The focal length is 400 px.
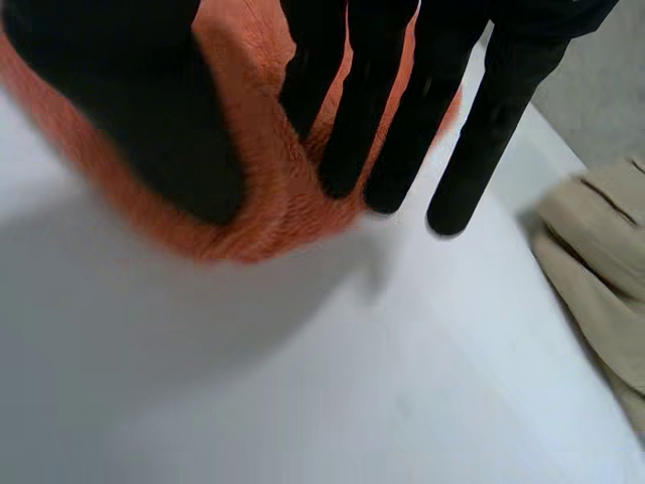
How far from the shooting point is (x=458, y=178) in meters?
0.121

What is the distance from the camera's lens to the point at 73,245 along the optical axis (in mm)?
108

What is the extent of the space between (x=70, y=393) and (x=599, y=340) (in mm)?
279

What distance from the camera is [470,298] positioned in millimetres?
210

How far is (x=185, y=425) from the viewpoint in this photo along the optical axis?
101 millimetres

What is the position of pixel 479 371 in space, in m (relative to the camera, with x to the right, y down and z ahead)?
(0.075, 0.062, 0.184)

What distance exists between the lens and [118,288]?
109 mm

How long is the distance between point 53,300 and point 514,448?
184mm

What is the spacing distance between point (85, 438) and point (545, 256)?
0.940 ft

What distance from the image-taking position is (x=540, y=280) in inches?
10.66

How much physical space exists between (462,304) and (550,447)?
0.251ft

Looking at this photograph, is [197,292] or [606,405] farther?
[606,405]

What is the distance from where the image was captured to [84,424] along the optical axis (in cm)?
9.0

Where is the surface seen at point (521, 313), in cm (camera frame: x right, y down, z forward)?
(12.0, 4.4, 23.5)

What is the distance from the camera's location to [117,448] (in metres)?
0.091

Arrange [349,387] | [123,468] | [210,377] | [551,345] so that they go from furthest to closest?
1. [551,345]
2. [349,387]
3. [210,377]
4. [123,468]

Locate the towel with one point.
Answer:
[267,216]

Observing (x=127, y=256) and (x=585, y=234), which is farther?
(x=585, y=234)
